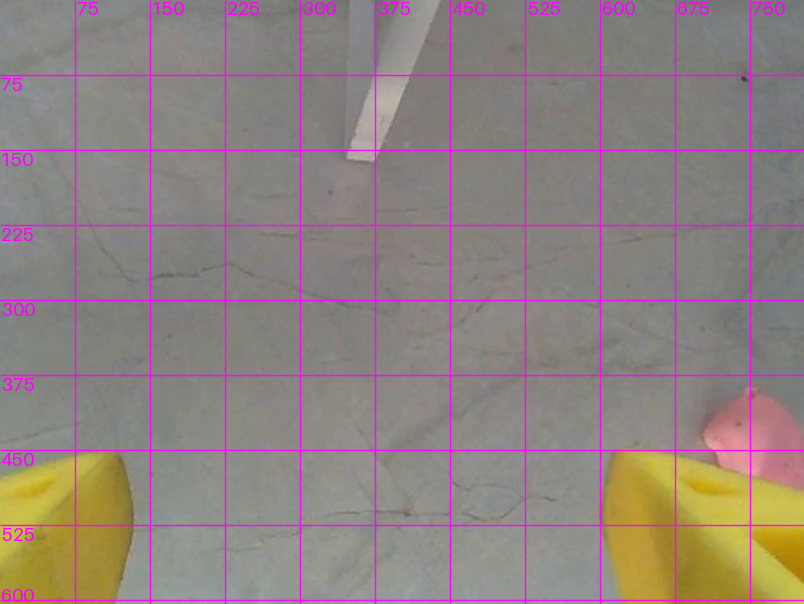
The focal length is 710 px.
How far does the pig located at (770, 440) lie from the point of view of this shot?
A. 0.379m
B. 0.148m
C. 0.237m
C
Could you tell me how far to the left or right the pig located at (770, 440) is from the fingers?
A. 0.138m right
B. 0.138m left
A
